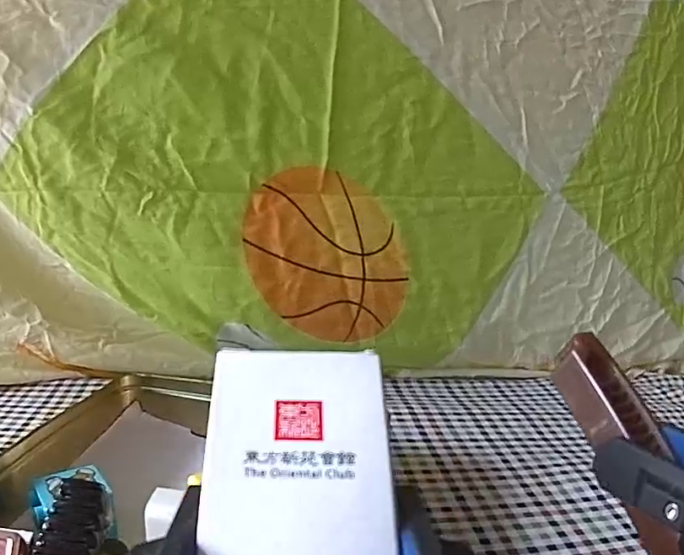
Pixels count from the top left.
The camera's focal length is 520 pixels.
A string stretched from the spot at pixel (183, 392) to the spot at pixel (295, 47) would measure 30.5 cm.
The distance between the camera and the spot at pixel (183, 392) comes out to 35.1 cm.
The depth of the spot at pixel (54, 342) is 43.2 cm.
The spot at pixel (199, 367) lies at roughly 47.7 cm from the camera.
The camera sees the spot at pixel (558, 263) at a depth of 52.2 cm.
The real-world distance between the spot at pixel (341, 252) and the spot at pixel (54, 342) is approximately 28.3 cm.
